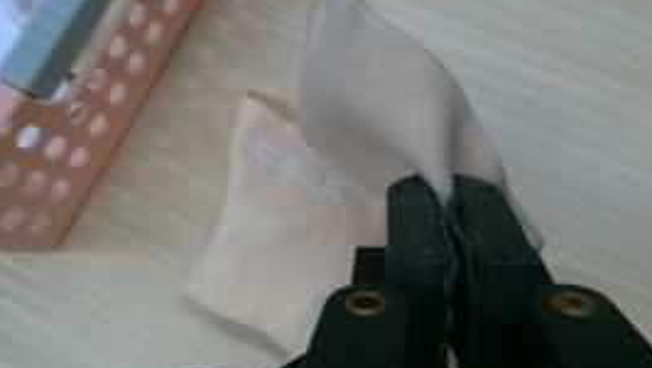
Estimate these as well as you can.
**Question:** Point to the desk, then give the depth in cm.
**Answer:** (611,40), 23 centimeters

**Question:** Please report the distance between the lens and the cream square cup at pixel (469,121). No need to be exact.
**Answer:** cream square cup not visible

**Question:** Of the point at (111,182) and the point at (11,118), is the latter farther from the camera?
**Answer:** nope

